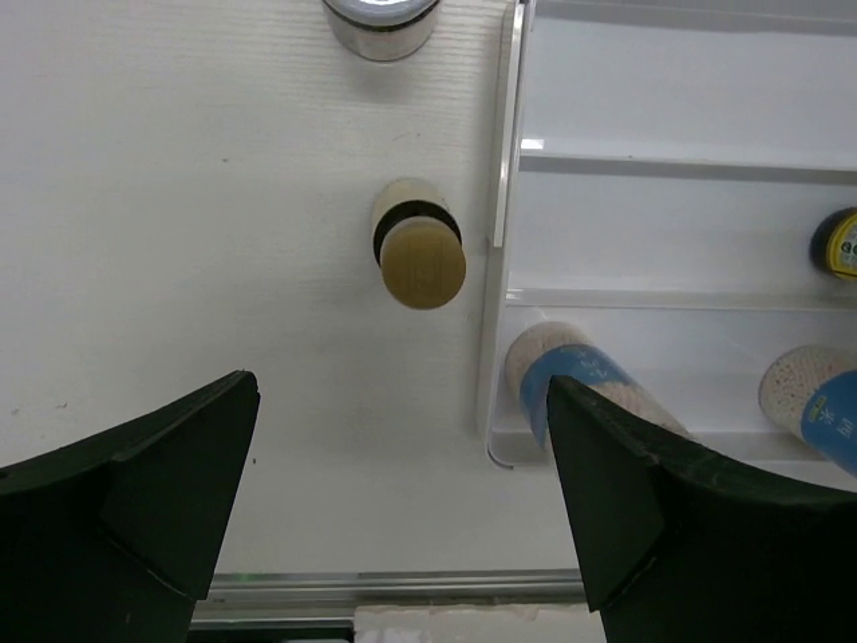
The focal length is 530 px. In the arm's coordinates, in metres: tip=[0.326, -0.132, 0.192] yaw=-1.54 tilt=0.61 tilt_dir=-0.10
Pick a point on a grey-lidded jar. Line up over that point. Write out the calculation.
Grey-lidded jar: pixel (382, 30)
Where the gripper would land: (385, 273)
Error right in the picture: about 0.000 m
Error up in the picture: about 0.116 m
Picture right, in the arm's axes = (cos(yaw), sin(yaw)) = (cos(-1.54), sin(-1.54)) = (0.031, -1.000)
Picture up, in the arm's axes = (-sin(yaw), cos(yaw)) = (1.000, 0.031)
Move = error right * picture right + error up * picture up = 0.000 * (0.031, -1.000) + 0.116 * (1.000, 0.031) = (0.116, 0.004) m
Goal = tip + move = (0.326, -0.132) + (0.116, 0.004) = (0.442, -0.128) m
Distance to move = sqrt(0.116^2 + 0.004^2) = 0.116 m
Lined up before the move (within 0.02 m)? 0.116 >= 0.02, so no
